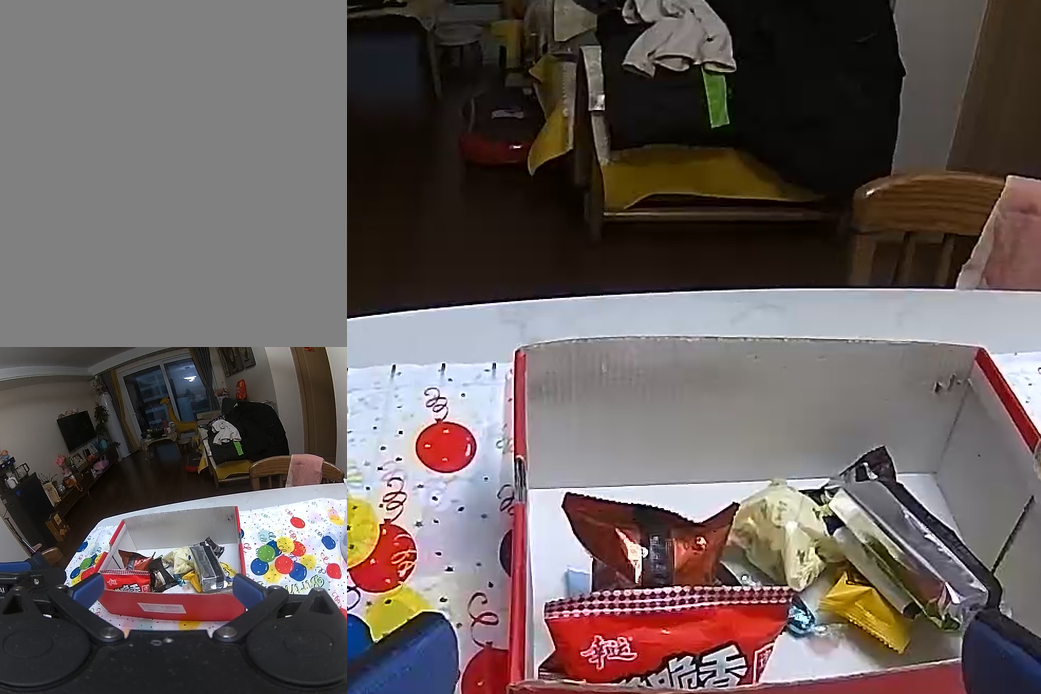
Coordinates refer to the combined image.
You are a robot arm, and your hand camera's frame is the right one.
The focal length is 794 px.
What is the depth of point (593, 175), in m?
2.02
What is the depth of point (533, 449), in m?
0.46
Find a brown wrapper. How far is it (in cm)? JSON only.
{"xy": [652, 546], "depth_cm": 35.2}
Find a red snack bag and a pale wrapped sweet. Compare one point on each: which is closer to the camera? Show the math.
Red snack bag: at (668, 641), depth ~ 31.6 cm
Pale wrapped sweet: at (779, 536), depth ~ 41.8 cm
Depths: 31.6 < 41.8
Answer: red snack bag
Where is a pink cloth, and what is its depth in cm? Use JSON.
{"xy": [1027, 246], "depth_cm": 93.3}
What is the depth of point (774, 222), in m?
2.30
